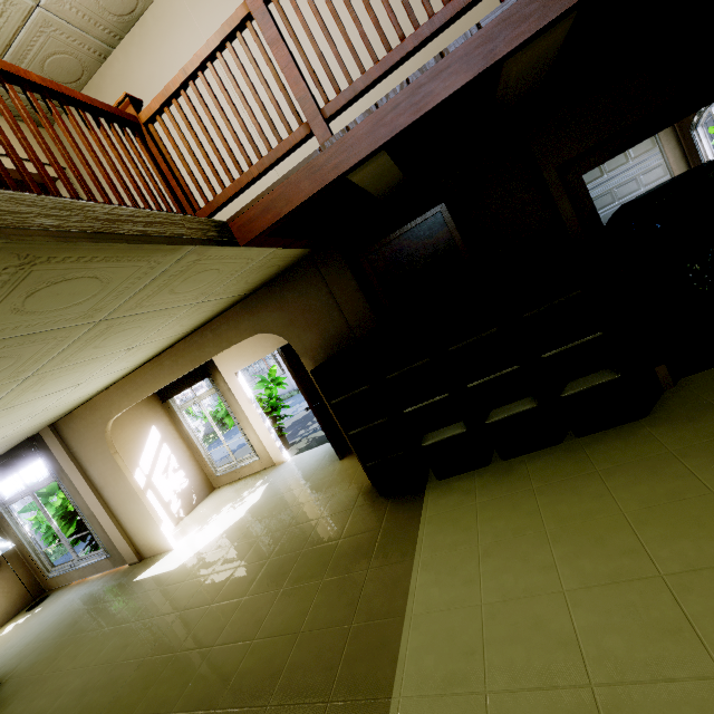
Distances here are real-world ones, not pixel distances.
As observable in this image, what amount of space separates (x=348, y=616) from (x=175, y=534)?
526 centimetres

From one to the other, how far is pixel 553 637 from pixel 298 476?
4.78 metres

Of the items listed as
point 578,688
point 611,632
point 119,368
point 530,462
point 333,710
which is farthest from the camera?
point 119,368

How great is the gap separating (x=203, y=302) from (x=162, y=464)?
541 cm

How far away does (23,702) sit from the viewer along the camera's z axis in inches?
155

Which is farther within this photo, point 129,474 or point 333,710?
point 129,474

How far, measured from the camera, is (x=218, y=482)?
8.17m

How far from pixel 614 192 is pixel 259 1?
8606 millimetres

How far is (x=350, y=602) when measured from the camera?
286 centimetres

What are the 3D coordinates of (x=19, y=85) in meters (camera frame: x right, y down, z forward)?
(-1.74, -1.40, 1.84)

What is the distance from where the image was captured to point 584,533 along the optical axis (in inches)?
93.7

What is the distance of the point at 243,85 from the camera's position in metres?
3.66

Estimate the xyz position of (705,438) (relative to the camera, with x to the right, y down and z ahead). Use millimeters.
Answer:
(2533, 596, 2594)

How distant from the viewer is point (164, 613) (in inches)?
165

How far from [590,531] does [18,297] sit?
11.5 ft

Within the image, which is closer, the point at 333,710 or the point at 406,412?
the point at 333,710

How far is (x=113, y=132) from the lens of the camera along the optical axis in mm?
2271

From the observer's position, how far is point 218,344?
4605 millimetres

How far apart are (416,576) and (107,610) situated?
4964 millimetres

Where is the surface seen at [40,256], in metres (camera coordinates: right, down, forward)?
(-1.26, -0.40, 1.42)

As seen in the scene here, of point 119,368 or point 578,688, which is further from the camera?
point 119,368

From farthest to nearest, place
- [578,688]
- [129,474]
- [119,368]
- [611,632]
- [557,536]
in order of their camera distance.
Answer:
[129,474]
[119,368]
[557,536]
[611,632]
[578,688]

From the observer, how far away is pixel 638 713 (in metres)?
1.48
